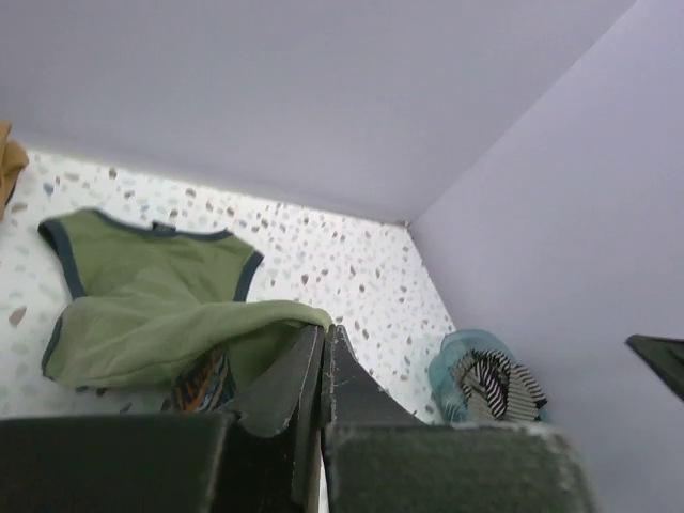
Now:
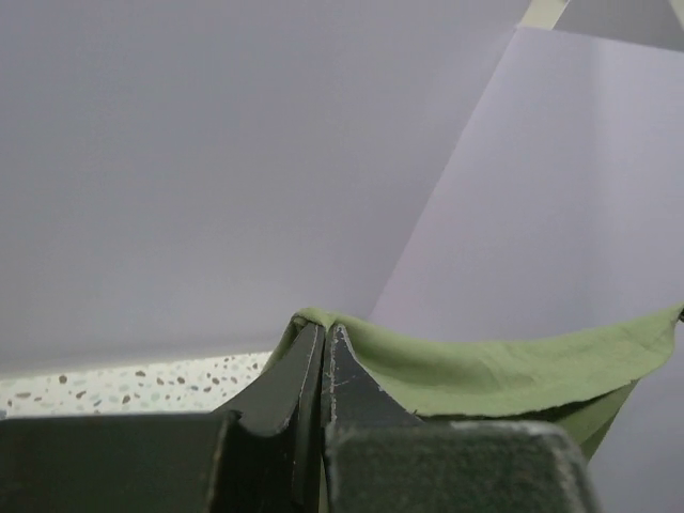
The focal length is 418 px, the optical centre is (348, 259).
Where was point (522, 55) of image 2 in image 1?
out of view
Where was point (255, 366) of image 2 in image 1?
[306, 221]
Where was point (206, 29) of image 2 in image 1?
out of view
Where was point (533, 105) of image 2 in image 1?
out of view
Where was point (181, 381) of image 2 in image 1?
[230, 212]
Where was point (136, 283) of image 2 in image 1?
[206, 88]
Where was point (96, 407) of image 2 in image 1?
[143, 212]
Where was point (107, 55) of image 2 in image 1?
out of view
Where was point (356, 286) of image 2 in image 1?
[430, 170]
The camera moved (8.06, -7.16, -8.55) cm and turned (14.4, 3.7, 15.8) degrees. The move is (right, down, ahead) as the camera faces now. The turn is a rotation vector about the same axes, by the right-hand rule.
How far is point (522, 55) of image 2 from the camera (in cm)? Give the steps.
In image 1: out of view, so can't triangulate
Estimated depth ~ 93.9 cm
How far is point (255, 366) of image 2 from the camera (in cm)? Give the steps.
In image 1: (306, 221)
Lens distortion: small
With the camera's turn undone = (306, 221) rotated by (-14.4, -3.7, -15.8) degrees = (284, 343)
Shift in x = 284 - 255 = 29 px
Pixels from centre = 284 - 348 = -64 px
Depth = (focal length * move right - pixels from centre * move ahead) / shift = (418 * 8.06 - (-64) * (-8.55)) / 29 = (3369.08 - 547.2) / 29 = 2821.88 / 29 = 97.3 cm
